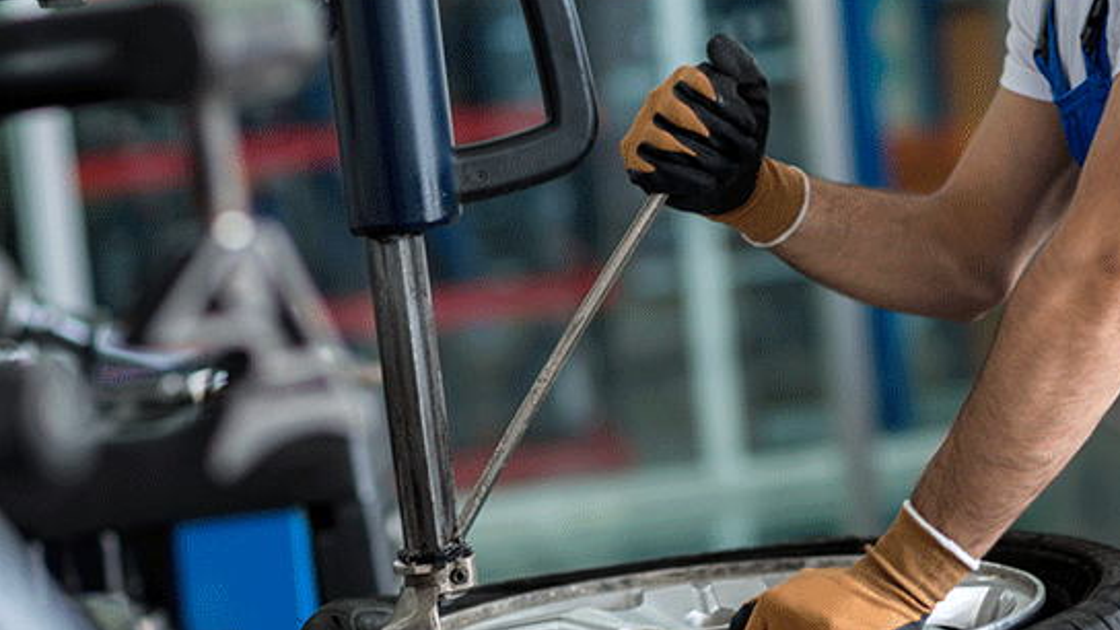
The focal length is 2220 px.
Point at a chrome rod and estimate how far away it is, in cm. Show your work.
Position in the image: (556, 359)
Edges: (458, 536), (659, 194)
Span in pixels = sqrt((659 - 458)**2 + (536 - 194)**2) = 397 px
Real span ~ 26.8 cm
Depth = focal length * real span / span in pixels = 2220 * 26.8 / 397 = 149.9 cm
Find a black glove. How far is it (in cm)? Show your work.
Position in the image: (703, 132)
Edges: (670, 204), (744, 48)
Span in pixels = sqrt((744 - 670)**2 + (204 - 48)**2) = 173 px
Real span ~ 13.2 cm
Depth = focal length * real span / span in pixels = 2220 * 13.2 / 173 = 169.4 cm
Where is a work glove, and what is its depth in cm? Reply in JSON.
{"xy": [853, 600], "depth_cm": 141.0}
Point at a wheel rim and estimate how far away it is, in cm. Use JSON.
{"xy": [692, 628], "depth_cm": 152.7}
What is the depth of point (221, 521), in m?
1.915
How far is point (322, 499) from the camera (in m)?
1.887
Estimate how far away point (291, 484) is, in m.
1.874
